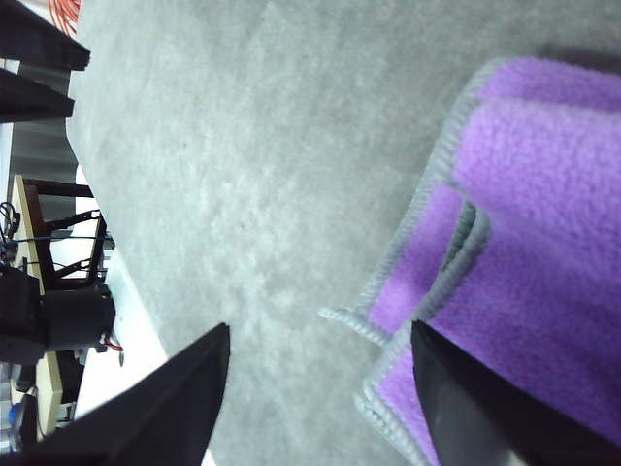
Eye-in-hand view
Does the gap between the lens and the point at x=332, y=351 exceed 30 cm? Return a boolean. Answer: false
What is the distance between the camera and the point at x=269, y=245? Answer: 24.1 cm
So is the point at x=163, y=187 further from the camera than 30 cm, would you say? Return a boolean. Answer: true
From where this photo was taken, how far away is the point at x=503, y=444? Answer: 7.4 cm
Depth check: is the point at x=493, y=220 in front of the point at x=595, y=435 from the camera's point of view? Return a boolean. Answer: false
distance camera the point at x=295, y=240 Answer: 22.3 cm
